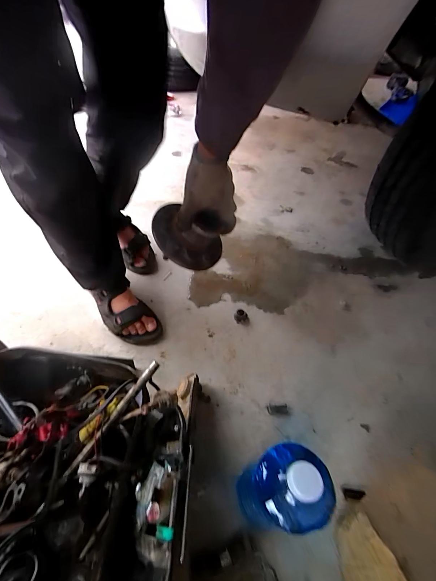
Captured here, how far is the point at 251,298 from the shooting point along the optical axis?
0.825 m

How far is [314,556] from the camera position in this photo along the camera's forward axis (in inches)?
19.05

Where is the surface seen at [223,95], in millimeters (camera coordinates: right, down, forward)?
(5, -250, 368)

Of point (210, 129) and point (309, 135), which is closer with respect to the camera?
point (210, 129)

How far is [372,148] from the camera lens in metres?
1.467

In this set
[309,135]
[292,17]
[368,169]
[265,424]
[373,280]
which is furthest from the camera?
[309,135]

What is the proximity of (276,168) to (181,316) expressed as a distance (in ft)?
3.166

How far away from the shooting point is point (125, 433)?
49.7 cm

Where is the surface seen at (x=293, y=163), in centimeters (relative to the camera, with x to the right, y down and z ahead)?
(36.7, -62.8, 143.5)

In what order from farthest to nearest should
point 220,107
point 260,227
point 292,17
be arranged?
point 260,227 > point 220,107 > point 292,17

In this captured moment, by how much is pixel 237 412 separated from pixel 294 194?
0.940 metres

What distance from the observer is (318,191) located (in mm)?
1250

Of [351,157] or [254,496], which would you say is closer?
[254,496]

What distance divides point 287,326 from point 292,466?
0.449 meters

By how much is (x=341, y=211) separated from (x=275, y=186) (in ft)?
0.980

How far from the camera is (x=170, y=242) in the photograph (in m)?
0.529

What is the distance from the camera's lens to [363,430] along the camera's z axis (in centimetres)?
63.2

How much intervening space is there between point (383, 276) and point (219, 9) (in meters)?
0.820

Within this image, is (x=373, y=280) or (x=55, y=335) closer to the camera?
(x=55, y=335)

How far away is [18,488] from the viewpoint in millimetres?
355

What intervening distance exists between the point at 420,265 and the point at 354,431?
63.6 centimetres

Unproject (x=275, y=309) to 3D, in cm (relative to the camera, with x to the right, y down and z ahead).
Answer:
(16.2, 5.6, 81.2)

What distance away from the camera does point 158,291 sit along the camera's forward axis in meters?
0.803
